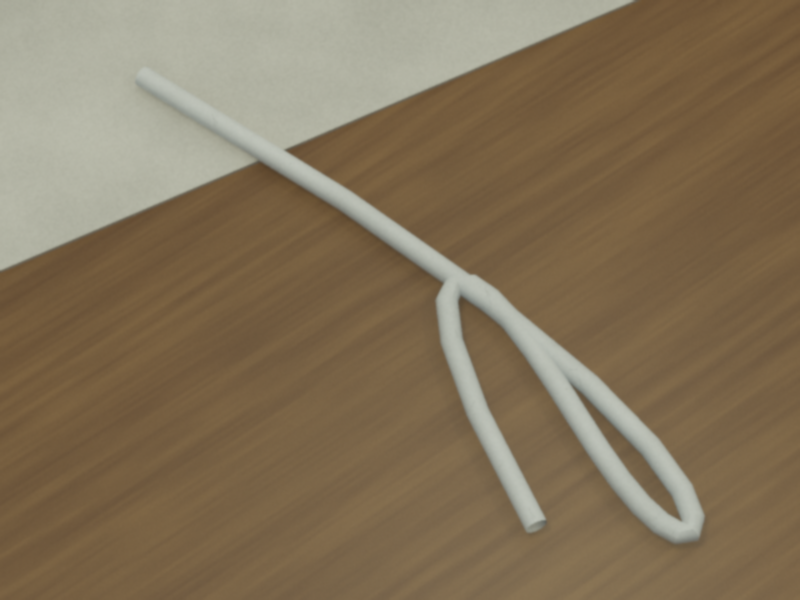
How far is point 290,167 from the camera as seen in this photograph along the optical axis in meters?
0.526

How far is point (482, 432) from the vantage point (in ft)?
1.621

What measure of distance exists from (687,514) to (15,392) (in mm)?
144

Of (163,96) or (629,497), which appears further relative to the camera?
(163,96)

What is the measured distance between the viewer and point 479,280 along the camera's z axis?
1.680 feet

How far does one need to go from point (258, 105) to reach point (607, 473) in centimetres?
12.1

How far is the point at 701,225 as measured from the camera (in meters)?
0.527

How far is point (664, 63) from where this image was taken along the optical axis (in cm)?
54.9

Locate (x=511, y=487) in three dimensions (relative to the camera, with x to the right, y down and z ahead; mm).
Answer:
(23, 39, 488)

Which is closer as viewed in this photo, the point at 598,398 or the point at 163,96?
the point at 598,398

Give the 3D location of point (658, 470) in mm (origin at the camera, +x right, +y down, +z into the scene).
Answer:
(54, 35, 491)

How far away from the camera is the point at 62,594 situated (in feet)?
1.575

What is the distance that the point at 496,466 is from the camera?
19.32 inches

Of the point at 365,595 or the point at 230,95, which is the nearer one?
the point at 365,595

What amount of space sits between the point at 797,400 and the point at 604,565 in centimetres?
5.8

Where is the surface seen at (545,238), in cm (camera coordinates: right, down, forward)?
(3.2, -1.4, 52.4)

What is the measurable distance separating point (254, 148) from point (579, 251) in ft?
0.250

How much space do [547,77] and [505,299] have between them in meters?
0.064

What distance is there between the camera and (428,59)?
547 mm

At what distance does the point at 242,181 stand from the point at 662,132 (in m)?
0.096

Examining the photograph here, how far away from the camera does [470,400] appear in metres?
0.497
